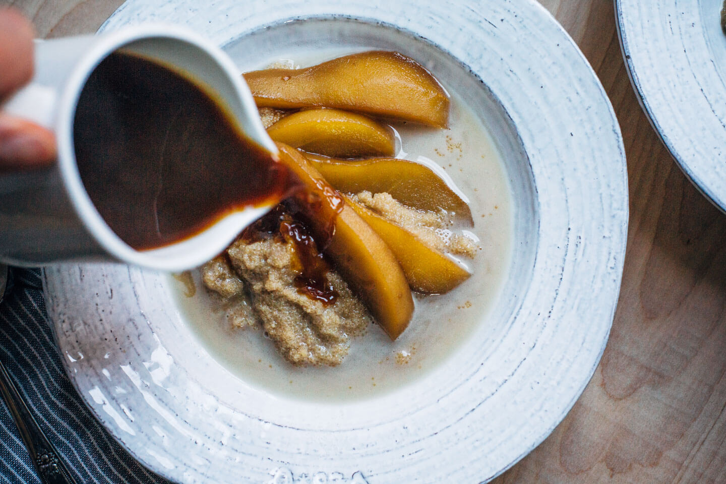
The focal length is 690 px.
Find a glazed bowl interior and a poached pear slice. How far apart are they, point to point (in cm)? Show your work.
Glazed bowl interior: at (440, 313), depth: about 28.8 cm
Poached pear slice: at (357, 87), depth: about 27.5 cm
Offset in the image plane: about 9.7 cm
Depth offset = 28.8 - 27.5 = 1.3 cm
Distance = sqrt(offset in the image plane^2 + depth offset^2) = sqrt(9.7^2 + 1.3^2) = 9.8 cm
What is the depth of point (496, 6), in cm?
27.1
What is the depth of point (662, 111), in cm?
27.6
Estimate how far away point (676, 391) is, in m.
0.302
